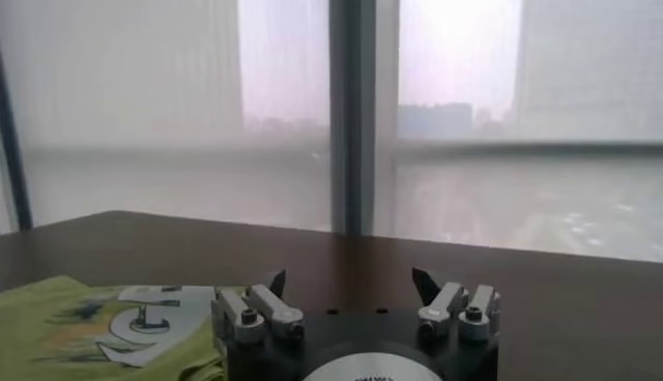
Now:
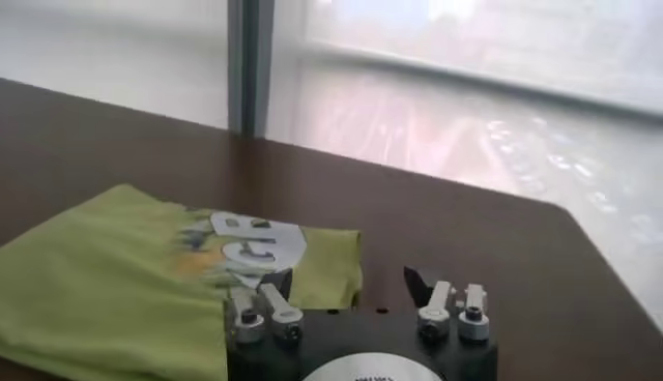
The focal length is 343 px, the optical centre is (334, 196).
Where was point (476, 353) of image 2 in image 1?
on the gripper
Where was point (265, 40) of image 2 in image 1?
[369, 134]
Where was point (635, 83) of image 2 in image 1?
out of view
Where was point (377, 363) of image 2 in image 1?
moved
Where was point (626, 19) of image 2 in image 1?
out of view
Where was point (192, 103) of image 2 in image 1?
[298, 205]
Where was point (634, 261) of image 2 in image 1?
out of view
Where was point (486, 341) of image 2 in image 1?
on the gripper
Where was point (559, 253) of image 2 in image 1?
out of view
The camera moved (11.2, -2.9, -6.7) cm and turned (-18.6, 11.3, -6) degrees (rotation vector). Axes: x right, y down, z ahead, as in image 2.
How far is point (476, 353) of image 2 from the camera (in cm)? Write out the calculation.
In image 1: it moves with the camera, so can't triangulate
Estimated depth ≈ 13.9 cm
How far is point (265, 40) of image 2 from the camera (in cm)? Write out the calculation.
In image 1: (369, 134)
Lens distortion: small
With the camera's turn undone = (369, 134) rotated by (18.6, -11.3, 6) degrees = (314, 8)
Shift in x = 314 - 265 = 49 px
Pixels from centre = 314 - 334 = -20 px
Depth = (focal length * move right - pixels from centre * move ahead) / shift = (343 * 11.2 - (-20) * (-6.7)) / 49 = (3841.6 - 134) / 49 = 3707.6 / 49 = 75.7 cm
